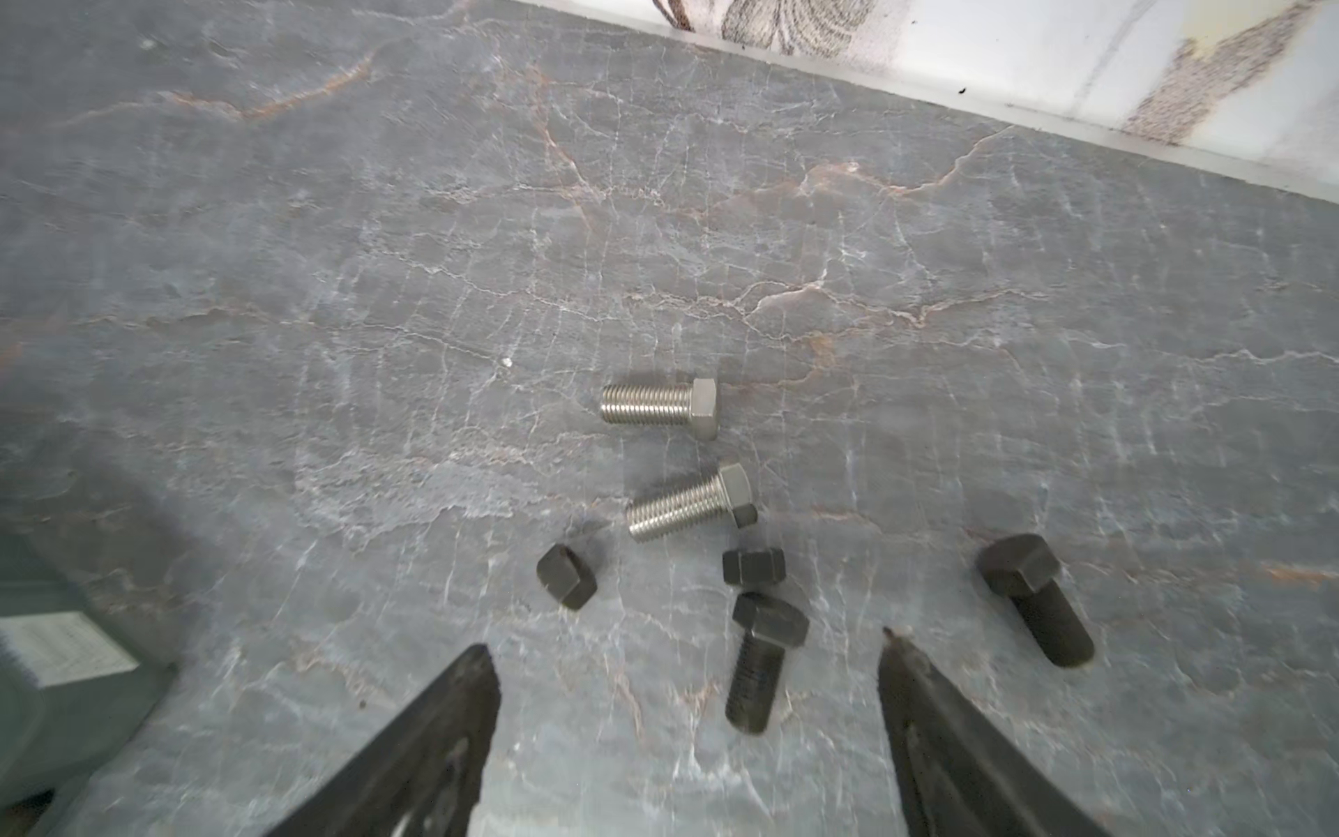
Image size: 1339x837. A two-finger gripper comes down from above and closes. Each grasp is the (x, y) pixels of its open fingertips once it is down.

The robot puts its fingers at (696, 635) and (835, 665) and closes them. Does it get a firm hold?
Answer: Yes

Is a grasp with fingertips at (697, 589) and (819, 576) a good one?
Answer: No

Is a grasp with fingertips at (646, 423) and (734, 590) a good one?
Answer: No

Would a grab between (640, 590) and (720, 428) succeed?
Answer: No

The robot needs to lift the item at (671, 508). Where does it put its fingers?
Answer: [[602, 527], [773, 478]]

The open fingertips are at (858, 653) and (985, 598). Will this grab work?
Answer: No

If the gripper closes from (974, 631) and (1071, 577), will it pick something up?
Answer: Yes

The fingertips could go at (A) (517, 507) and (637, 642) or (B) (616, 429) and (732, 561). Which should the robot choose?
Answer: A

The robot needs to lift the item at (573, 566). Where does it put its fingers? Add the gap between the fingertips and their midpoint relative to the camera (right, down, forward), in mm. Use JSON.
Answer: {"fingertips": [[536, 610], [606, 541]], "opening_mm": 35, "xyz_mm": [-45, 64, 186]}

